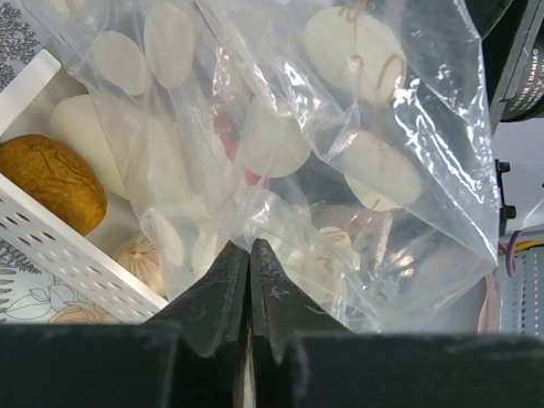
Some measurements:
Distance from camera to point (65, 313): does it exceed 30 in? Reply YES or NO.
NO
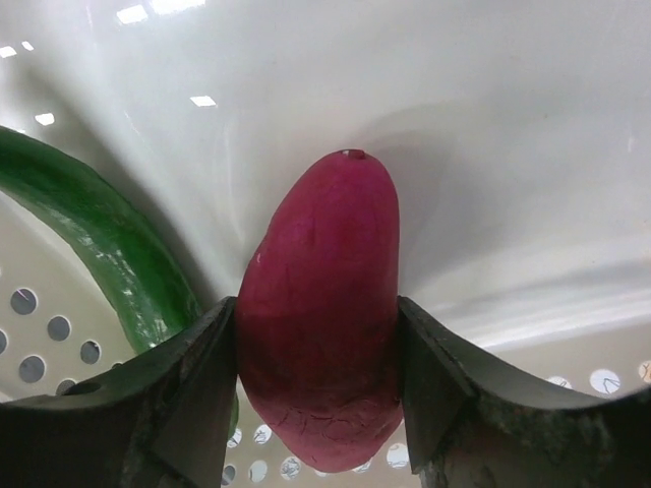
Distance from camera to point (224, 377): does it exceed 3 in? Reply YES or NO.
YES
